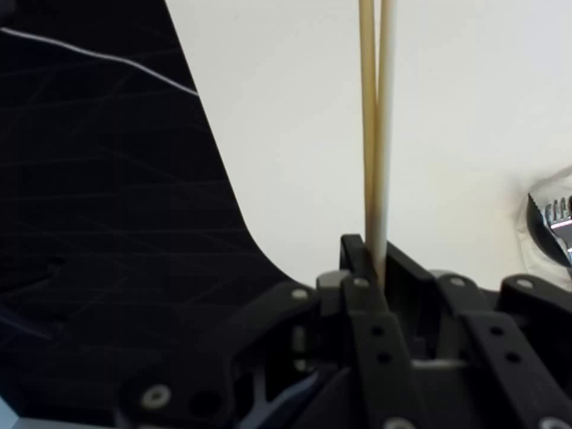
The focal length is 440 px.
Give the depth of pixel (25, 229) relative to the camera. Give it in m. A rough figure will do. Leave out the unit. 1.7
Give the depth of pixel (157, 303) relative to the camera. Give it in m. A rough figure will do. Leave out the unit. 1.9
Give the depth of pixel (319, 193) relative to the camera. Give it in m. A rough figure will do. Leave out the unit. 0.5
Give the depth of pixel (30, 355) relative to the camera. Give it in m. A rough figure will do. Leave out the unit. 2.4
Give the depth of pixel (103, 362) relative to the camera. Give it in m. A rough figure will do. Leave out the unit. 2.3
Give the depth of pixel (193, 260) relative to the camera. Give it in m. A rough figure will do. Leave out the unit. 1.7
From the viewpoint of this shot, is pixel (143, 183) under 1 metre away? No
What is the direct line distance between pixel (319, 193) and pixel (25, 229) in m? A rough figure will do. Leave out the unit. 1.7
